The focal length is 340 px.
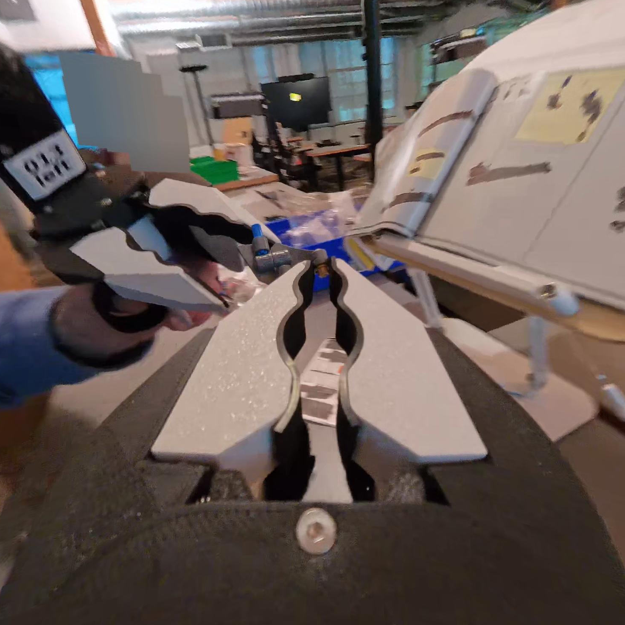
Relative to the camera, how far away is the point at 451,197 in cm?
33.4

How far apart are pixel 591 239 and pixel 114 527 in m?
0.31

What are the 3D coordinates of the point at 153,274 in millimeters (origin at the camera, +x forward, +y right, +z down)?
(164, -76, -19)

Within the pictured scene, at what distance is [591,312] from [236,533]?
28.0 centimetres

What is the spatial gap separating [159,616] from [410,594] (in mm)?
31

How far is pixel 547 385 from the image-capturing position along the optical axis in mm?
395

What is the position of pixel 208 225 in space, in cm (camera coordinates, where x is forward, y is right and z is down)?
(19.4, -5.9, -5.0)

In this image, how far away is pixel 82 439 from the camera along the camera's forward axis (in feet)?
1.39

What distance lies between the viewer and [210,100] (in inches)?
68.36

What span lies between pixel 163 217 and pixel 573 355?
494mm

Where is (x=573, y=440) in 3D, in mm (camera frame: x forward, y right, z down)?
(335, 256, 124)

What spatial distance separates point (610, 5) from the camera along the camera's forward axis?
350 millimetres

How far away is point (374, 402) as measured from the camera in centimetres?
7.5

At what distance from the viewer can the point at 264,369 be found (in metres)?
0.08

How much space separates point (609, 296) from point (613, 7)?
36.0 centimetres

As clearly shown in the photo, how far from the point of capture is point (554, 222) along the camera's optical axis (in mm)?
263

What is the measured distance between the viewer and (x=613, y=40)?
11.52 inches
